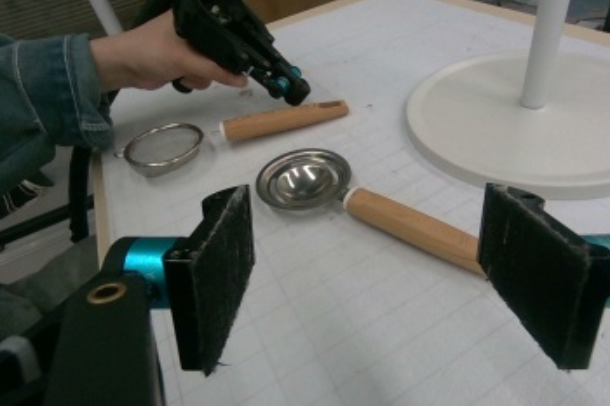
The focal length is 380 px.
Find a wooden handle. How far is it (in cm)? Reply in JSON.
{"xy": [258, 124], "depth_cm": 35.3}
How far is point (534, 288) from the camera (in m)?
0.080
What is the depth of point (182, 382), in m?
0.201
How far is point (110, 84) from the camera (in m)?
0.365
